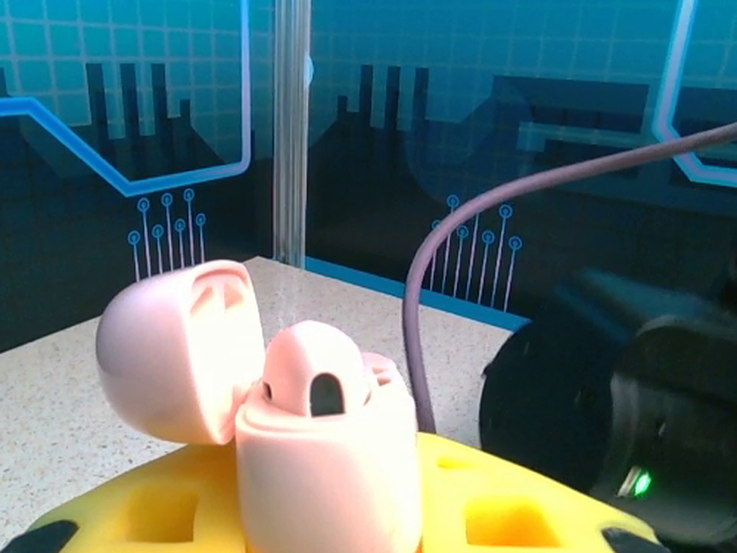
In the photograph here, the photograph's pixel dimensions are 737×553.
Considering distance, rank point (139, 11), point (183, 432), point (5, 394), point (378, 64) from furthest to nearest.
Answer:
point (378, 64) > point (139, 11) > point (5, 394) > point (183, 432)

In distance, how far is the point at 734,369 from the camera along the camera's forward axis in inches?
5.89

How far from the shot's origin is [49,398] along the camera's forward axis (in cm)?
52.0

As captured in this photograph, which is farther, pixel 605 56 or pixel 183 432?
pixel 605 56

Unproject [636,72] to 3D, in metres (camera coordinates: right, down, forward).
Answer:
(0.287, -0.219, 0.624)

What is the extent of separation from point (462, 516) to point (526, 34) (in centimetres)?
70.3

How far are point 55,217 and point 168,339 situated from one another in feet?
2.089

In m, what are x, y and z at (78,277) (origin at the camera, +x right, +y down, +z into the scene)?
(-0.339, 0.002, 0.648)

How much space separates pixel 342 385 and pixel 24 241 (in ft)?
2.098

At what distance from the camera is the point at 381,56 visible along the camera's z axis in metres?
0.777

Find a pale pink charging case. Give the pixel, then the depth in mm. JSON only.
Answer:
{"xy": [327, 484], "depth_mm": 55}

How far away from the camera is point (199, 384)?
6.3 cm

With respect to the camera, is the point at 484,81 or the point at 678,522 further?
the point at 484,81

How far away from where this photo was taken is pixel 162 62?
67.6cm

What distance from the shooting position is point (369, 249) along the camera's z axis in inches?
34.76

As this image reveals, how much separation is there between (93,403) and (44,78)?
0.335 meters

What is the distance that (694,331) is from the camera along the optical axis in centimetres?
14.3

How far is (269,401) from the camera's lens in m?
0.062
